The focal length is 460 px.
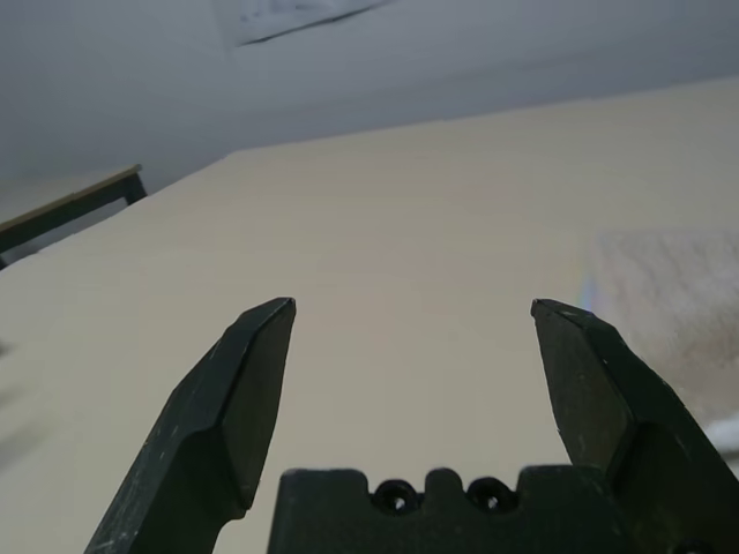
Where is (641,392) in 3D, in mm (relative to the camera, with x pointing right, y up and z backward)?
(50, -21, -83)

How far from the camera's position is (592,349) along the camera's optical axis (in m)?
0.095

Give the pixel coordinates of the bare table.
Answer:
[404,208]

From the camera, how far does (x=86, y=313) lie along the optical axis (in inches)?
20.29

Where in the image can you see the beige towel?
[670,294]

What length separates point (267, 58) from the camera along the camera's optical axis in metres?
1.247

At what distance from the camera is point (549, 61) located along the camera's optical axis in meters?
0.988

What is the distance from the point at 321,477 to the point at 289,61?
4.354 feet

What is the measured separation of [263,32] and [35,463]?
1194 millimetres

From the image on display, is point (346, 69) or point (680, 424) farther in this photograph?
point (346, 69)

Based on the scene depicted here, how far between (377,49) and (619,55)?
54.0 cm

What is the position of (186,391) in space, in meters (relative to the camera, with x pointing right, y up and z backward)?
(-0.034, -0.021, -0.085)

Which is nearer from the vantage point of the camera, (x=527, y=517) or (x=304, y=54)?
(x=527, y=517)

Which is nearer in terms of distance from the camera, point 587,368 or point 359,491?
point 359,491

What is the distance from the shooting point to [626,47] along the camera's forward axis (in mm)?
923

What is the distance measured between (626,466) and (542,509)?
0.094 feet

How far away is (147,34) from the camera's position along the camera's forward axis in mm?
1347

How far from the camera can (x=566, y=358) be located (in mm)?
107

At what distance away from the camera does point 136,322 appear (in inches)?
18.68
